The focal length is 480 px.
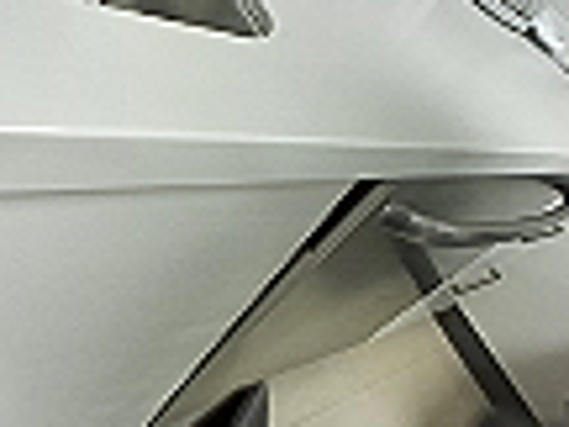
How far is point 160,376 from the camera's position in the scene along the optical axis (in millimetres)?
701

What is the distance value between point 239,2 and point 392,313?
2.859 feet

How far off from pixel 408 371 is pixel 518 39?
100.2cm

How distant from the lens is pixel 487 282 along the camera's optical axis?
1320mm

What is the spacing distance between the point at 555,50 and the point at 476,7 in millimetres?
230

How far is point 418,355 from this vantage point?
1.53m

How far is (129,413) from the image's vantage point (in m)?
0.77

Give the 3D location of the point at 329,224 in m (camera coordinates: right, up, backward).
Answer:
(0.048, -0.011, -0.499)

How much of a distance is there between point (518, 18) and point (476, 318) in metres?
0.96

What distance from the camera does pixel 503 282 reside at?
1449mm

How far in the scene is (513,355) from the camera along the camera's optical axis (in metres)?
1.45

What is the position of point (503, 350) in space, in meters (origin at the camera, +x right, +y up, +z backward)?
(0.700, -0.440, -1.476)

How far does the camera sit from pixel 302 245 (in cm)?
52.8

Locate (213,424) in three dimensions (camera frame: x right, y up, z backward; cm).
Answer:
(-1.5, -4.6, -10.7)

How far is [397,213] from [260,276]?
0.557 feet

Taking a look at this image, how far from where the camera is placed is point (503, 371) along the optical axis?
4.869 ft

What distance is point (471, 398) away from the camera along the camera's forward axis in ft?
4.96
